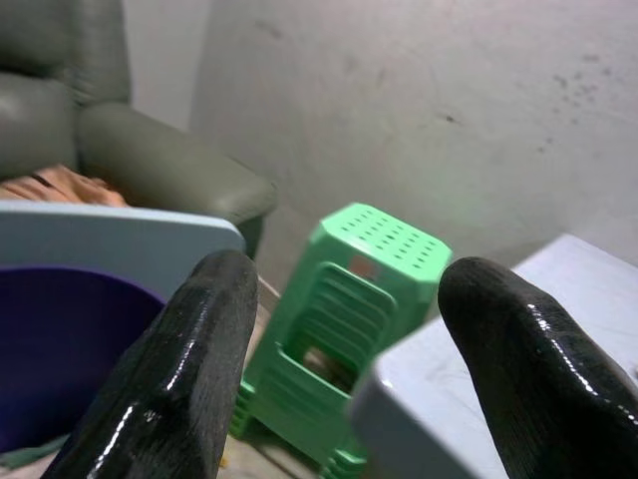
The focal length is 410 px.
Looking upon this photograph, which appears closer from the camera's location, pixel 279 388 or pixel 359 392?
pixel 359 392

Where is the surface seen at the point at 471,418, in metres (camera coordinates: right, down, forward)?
(0.083, 0.101, 0.225)

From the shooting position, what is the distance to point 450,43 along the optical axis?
0.951m

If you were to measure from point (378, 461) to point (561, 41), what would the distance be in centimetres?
93.6

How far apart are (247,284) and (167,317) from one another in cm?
2.6

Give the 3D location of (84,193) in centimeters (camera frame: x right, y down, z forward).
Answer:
(-51.6, -9.8, 87.0)

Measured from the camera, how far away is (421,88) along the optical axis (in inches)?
39.63

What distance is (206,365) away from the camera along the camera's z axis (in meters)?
0.062

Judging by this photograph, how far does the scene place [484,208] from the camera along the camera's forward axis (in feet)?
3.121

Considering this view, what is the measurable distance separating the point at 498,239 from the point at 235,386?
3.154 feet

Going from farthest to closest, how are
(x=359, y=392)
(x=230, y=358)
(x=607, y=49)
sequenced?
(x=607, y=49), (x=359, y=392), (x=230, y=358)

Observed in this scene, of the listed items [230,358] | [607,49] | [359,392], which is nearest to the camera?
[230,358]

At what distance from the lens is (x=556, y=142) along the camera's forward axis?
86.0 centimetres

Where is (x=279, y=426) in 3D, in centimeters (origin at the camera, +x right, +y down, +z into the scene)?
(-10.1, 44.6, 95.4)

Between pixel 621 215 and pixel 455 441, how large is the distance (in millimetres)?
839

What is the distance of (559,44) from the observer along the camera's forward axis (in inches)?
33.03

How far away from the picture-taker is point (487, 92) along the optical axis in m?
0.916

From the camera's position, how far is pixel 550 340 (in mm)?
65

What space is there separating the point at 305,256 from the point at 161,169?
37.9 cm

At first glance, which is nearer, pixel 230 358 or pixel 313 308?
pixel 230 358

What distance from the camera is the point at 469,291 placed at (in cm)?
9.2

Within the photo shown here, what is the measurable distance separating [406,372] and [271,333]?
0.699 m
